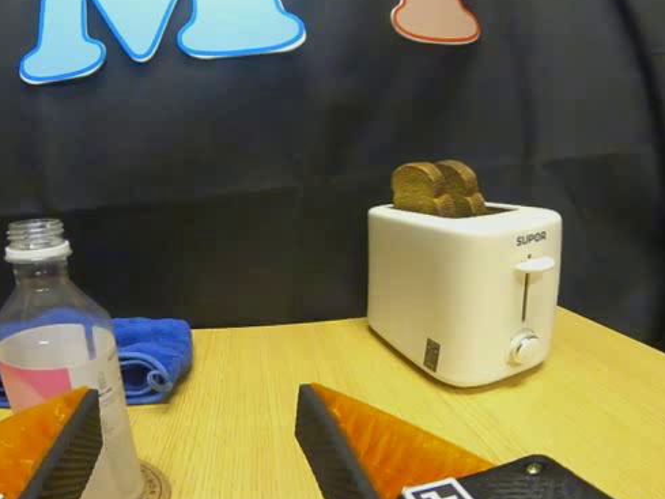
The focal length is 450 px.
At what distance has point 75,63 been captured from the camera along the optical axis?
40.5cm

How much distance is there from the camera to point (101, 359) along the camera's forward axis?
0.169 metres

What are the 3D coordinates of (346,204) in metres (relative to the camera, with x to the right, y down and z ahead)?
(0.018, -0.061, 0.528)

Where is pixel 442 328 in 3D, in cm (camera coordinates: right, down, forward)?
(9.9, 7.7, 36.7)

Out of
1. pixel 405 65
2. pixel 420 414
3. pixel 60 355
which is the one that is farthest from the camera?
pixel 405 65

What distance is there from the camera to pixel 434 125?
1.755ft

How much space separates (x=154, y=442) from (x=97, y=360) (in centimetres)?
16.2

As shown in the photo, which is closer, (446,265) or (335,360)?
(446,265)

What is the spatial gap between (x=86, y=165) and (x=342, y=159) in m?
0.308

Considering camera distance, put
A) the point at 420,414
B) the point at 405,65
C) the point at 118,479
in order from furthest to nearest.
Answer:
the point at 405,65
the point at 420,414
the point at 118,479

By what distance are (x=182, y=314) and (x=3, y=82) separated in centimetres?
41.7

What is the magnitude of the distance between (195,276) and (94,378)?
1.142ft

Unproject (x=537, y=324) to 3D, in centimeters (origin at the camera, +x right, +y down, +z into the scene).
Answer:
(18.6, 7.6, 35.0)

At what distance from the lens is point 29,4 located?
1.216 ft

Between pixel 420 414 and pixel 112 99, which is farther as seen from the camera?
pixel 112 99

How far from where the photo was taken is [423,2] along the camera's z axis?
49.9 centimetres

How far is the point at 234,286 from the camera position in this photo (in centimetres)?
52.0

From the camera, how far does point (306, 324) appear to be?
0.552 m

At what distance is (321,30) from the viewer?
0.473 m

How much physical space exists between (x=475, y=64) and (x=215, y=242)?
1.454 ft

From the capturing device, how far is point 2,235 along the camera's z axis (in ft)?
1.439

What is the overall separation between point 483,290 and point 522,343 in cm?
7.1

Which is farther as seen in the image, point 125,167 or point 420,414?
point 125,167
